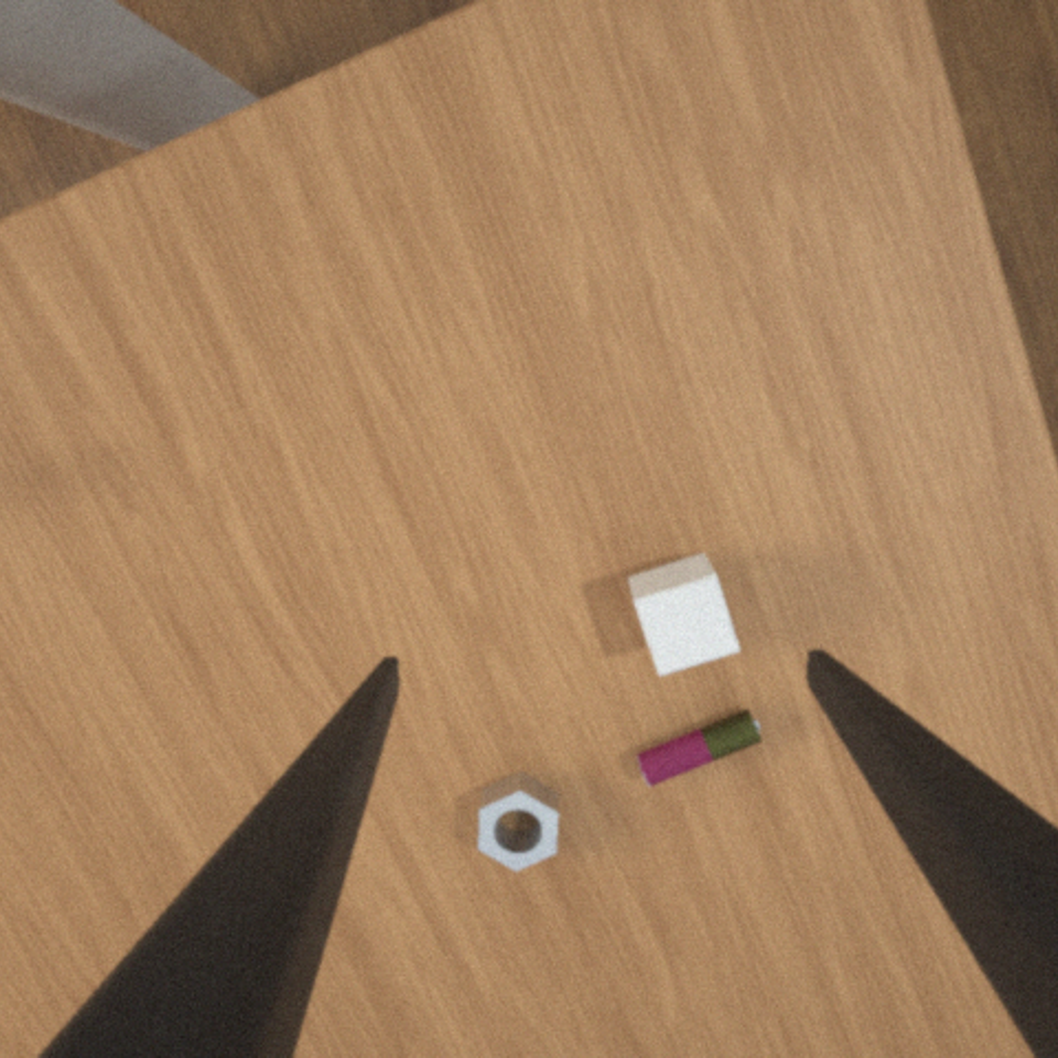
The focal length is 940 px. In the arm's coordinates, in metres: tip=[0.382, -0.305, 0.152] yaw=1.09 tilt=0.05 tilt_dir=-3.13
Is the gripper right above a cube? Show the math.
Cube: pixel (684, 613)
Going straight down, the gripper lands at: (573, 443)
Gap right in the picture ≈ 0.039 m
Gap up in the picture ≈ -0.060 m
Picture right, in the arm's axes = (cos(yaw), sin(yaw)) = (cos(1.09), sin(1.09)) = (0.462, 0.887)
Picture up, in the arm's axes = (-sin(yaw), cos(yaw)) = (-0.887, 0.462)
Move = gap right × picture right + gap up × picture up = 0.039 × (0.462, 0.887) + (-0.060) × (-0.887, 0.462) = (0.071, 0.007) m
Target = tip + move = (0.382, -0.305) + (0.071, 0.007) = (0.453, -0.298) m
Distance to move = √(0.071² + 0.007²) = 0.071 m
Lined up (within 0.02 m)? 0.071 ≥ 0.02, so no
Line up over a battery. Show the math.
Battery: pixel (699, 748)
Going straight down, the gripper lands at: (573, 443)
Gap right in the picture ≈ 0.050 m
Gap up in the picture ≈ -0.123 m
Picture right, in the arm's axes = (cos(yaw), sin(yaw)) = (cos(1.09), sin(1.09)) = (0.462, 0.887)
Picture up, in the arm's axes = (-sin(yaw), cos(yaw)) = (-0.887, 0.462)
Move = gap right × picture right + gap up × picture up = 0.050 × (0.462, 0.887) + (-0.123) × (-0.887, 0.462) = (0.132, -0.012) m
Target = tip + move = (0.382, -0.305) + (0.132, -0.012) = (0.514, -0.317) m
Distance to move = √(0.132² + (-0.012)²) = 0.133 m
Lined up before the move (within 0.02 m)? 0.133 ≥ 0.02, so no
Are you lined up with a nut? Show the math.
Nut: pixel (519, 840)
Going straight down, the gripper lands at: (573, 443)
Gap right in the picture ≈ -0.025 m
Gap up in the picture ≈ -0.168 m
Picture right, in the arm's axes = (cos(yaw), sin(yaw)) = (cos(1.09), sin(1.09)) = (0.462, 0.887)
Picture up, in the arm's axes = (-sin(yaw), cos(yaw)) = (-0.887, 0.462)
Move = gap right × picture right + gap up × picture up = -0.025 × (0.462, 0.887) + (-0.168) × (-0.887, 0.462) = (0.137, -0.100) m
Target = tip + move = (0.382, -0.305) + (0.137, -0.100) = (0.519, -0.405) m
Distance to move = √(0.137² + (-0.100)²) = 0.170 m
Lined up (within 0.02 m)? 0.170 ≥ 0.02, so no
